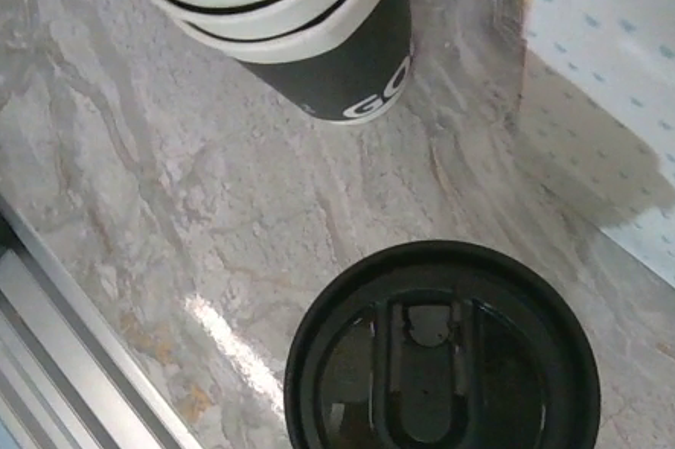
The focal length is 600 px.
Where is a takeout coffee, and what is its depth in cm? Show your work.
Location: (442, 399)
Endpoints: (284, 398), (599, 398)
Size in pixels = 599 − 284 = 315 px
Physical size ≈ 8.8 cm
Distance from the camera = focal length × physical size / size in pixels = 600 × 8.8 / 315 = 16.8 cm
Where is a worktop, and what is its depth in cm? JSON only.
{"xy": [186, 221], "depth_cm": 31.6}
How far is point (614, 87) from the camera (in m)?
0.14
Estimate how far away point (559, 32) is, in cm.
14.1
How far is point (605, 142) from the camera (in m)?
0.17
